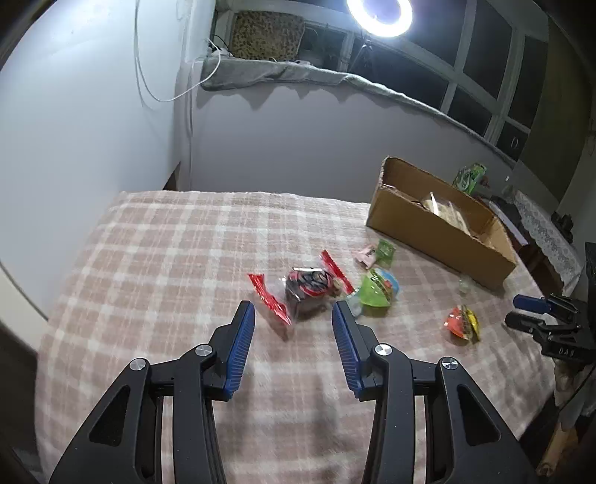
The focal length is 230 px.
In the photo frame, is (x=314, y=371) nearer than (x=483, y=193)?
Yes

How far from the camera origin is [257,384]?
14.1 centimetres

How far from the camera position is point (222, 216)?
0.27m

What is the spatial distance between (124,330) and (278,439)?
0.482 feet

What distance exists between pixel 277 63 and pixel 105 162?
504 mm

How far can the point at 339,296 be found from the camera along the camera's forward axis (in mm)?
206

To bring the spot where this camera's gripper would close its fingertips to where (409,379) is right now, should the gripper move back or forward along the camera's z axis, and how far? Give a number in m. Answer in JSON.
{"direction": "back", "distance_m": 0.072}

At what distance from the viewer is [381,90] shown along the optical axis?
0.55 meters

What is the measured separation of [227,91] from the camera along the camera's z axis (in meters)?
0.51

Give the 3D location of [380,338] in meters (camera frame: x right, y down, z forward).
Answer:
(0.079, 0.083, 0.187)

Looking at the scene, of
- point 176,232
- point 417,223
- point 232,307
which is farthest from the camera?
point 417,223

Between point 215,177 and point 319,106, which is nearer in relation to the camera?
point 319,106

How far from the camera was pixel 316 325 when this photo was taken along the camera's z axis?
0.617 ft

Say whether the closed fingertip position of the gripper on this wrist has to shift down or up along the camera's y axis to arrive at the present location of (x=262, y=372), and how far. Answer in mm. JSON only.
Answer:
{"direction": "down", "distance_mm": 56}

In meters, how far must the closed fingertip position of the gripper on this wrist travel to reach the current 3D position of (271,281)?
0.09

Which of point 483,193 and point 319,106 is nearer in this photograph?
point 319,106

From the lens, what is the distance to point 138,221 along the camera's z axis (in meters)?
0.24

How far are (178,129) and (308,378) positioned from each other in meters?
0.68

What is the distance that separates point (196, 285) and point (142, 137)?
0.36 m

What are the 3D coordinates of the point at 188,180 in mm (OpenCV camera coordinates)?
(-351, -224, 686)

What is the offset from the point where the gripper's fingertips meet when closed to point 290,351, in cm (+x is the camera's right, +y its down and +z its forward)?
(-0.2, 4.6, 3.5)

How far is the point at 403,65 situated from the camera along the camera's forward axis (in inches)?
39.97

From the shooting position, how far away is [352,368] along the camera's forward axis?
0.243 feet

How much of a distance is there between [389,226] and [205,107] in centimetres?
58.7

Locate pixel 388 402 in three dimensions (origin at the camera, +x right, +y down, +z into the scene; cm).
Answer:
(2.7, 4.4, 5.1)

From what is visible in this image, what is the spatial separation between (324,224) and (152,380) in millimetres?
259

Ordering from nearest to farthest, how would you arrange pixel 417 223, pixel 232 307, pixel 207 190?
pixel 232 307 → pixel 417 223 → pixel 207 190
